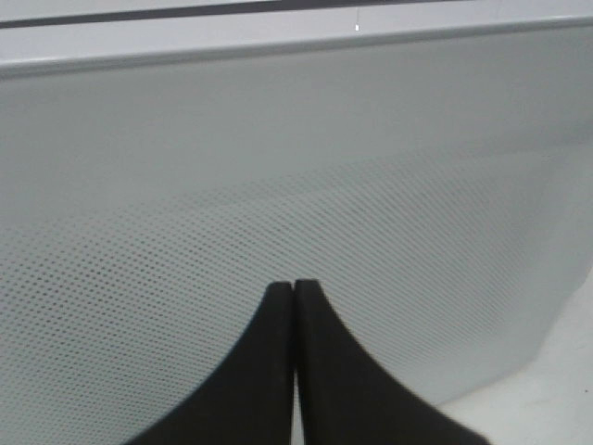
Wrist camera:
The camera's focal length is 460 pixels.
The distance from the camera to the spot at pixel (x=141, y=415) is 0.204m.
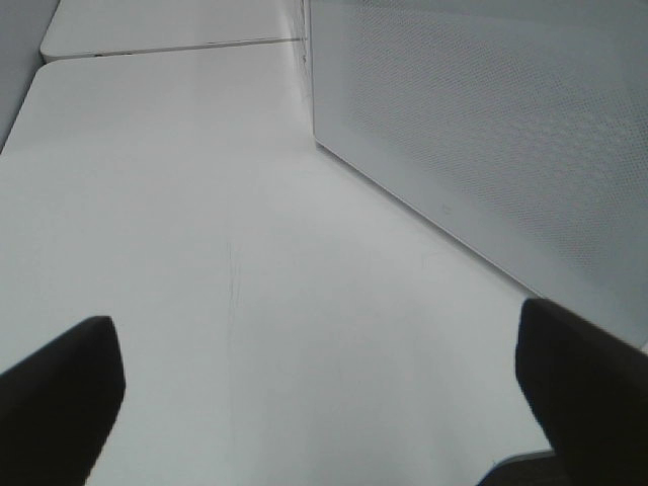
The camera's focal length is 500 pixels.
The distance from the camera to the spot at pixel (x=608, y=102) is 0.271m.
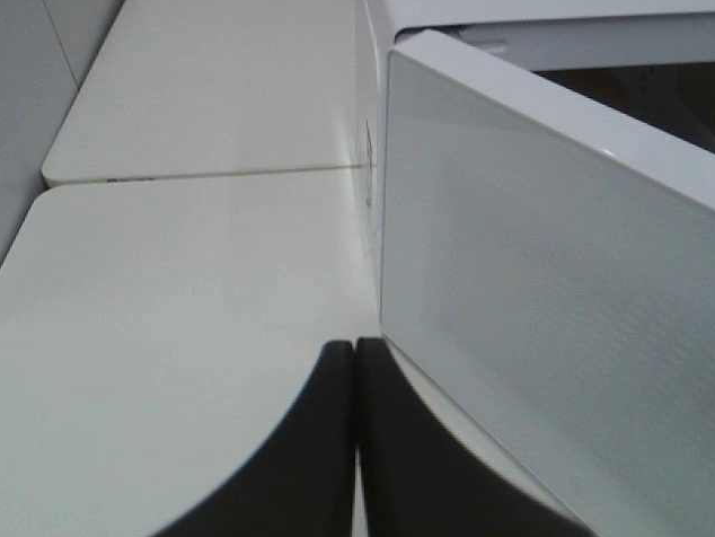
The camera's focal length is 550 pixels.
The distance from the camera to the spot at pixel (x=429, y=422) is 0.087m.
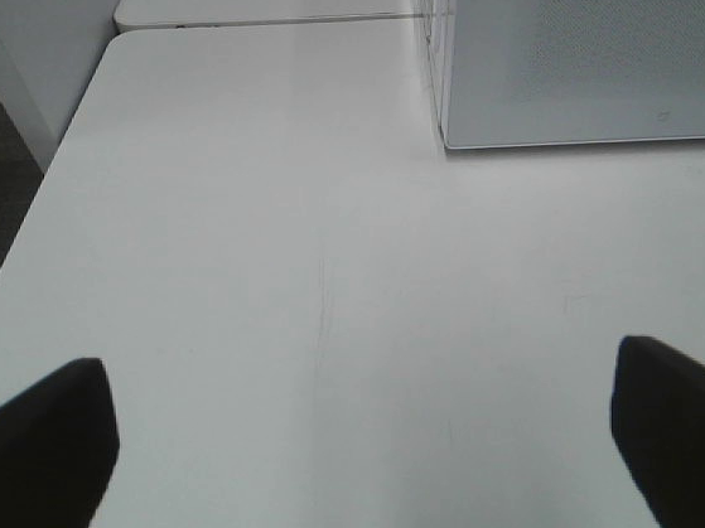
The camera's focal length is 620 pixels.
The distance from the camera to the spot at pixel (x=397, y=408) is 0.402m.
